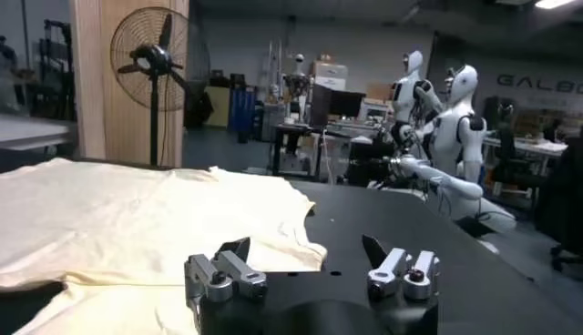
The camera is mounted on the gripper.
Prompt: Give a pixel on the shirt, and its distance along the optical axis in inches.
Response: 137,218, 16.8 inches

Prompt: The black table near 428,228 is how far from the camera (inches)? Digits only.
Response: 20.2

